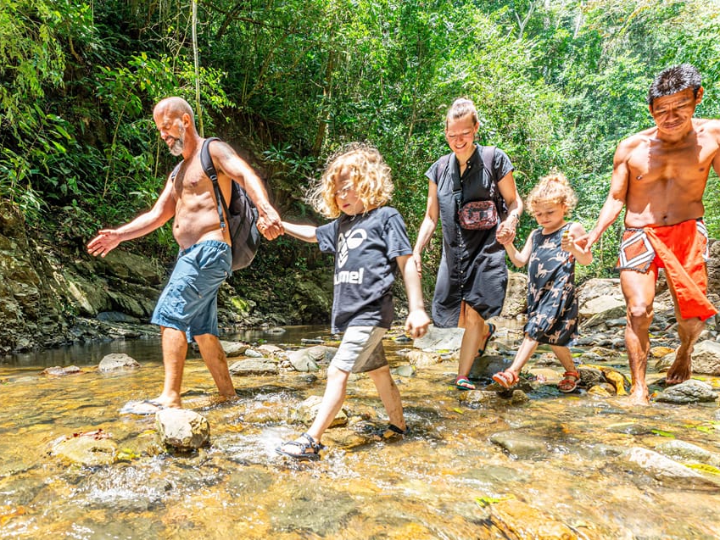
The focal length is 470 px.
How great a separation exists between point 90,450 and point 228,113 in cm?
1074

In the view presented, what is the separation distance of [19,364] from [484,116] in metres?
14.2

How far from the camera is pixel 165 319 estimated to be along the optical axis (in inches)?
105

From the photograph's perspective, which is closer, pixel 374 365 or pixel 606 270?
pixel 374 365

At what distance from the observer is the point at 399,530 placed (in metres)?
1.40

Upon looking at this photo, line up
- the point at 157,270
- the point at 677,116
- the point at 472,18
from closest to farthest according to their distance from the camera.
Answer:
the point at 677,116 → the point at 157,270 → the point at 472,18

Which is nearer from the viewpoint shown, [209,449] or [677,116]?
[209,449]

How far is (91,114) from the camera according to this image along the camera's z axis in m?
8.04

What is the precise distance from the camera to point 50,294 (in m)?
6.17

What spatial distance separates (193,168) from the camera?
288cm

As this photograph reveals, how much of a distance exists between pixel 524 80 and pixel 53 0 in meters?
14.6

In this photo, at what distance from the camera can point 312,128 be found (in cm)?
1233

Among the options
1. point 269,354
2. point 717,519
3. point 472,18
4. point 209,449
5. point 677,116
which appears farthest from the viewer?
point 472,18

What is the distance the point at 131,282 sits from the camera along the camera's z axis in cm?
808

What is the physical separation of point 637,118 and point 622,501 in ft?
99.2

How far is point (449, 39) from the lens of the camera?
44.2ft

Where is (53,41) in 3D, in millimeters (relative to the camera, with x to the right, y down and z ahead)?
(-3822, -2834, 5621)

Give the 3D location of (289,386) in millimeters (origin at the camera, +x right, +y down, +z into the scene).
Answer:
(-545, 890, 3544)

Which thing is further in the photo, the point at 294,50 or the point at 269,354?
the point at 294,50

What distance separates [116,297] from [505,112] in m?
13.3

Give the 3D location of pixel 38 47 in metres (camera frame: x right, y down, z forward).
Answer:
(-3.71, -2.57, 5.20)

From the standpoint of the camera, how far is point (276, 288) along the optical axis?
36.6 ft

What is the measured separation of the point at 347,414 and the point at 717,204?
2018 centimetres
